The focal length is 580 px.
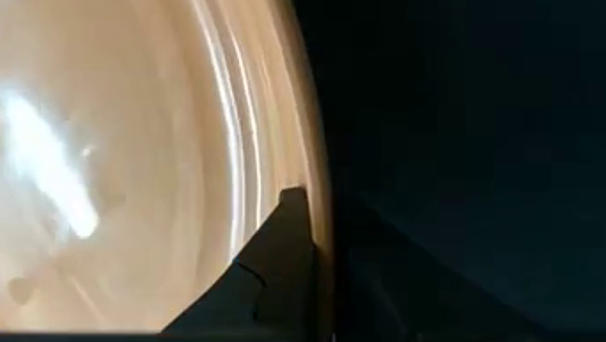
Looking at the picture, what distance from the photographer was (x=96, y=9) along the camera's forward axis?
0.433 ft

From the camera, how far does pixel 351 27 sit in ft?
0.484

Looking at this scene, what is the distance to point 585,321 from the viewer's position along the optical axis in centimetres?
15.6

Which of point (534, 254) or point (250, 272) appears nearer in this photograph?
point (250, 272)

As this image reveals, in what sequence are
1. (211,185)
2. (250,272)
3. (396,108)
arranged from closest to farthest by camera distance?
(250,272) → (211,185) → (396,108)

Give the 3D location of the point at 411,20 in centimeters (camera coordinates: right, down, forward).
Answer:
(2.7, -3.8, 14.3)

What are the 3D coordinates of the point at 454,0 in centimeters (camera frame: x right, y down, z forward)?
(3.7, -4.2, 14.0)

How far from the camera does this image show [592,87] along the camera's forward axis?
0.449 feet

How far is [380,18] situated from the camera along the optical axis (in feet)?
0.476

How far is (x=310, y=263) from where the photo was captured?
0.078m

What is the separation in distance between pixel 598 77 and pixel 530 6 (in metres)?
0.023

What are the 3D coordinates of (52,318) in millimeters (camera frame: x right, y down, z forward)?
(-74, 43, 168)

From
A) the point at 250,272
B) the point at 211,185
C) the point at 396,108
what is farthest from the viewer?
the point at 396,108

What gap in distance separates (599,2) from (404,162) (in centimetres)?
6.0

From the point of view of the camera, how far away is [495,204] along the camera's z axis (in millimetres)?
154

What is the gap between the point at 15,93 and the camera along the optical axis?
0.152 meters

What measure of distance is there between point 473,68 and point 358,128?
0.033m

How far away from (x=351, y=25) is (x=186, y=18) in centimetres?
4.7

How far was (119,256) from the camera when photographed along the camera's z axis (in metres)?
0.151

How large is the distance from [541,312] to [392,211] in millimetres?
47

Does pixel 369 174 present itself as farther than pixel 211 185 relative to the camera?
Yes

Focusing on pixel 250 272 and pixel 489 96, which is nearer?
pixel 250 272

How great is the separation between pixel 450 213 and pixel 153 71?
0.086m
